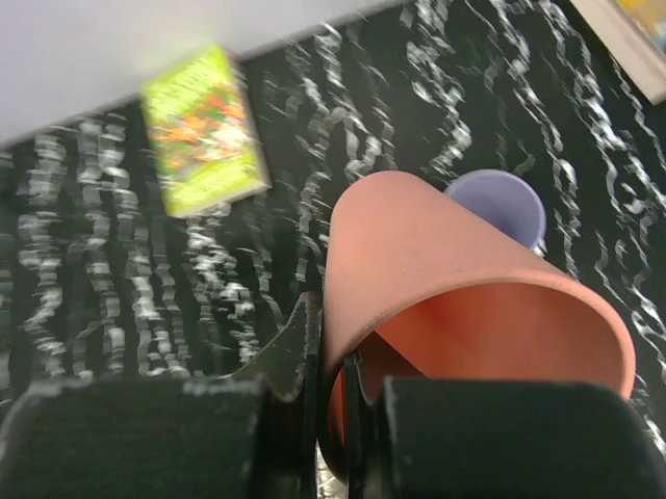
[request] Which is nearest the camera out of the surface at (344, 276) and the surface at (188, 271)?
[reply] surface at (344, 276)
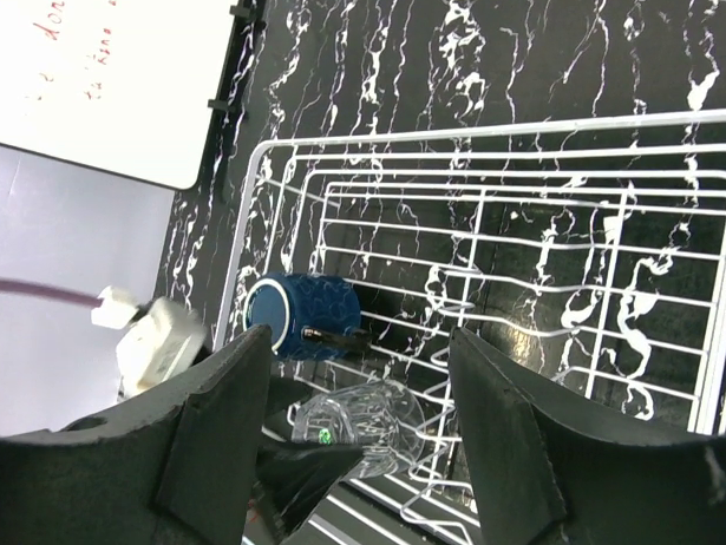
[request] Which is nearest the camera out of the surface at (685, 59) and the surface at (205, 53)?
[reply] surface at (685, 59)
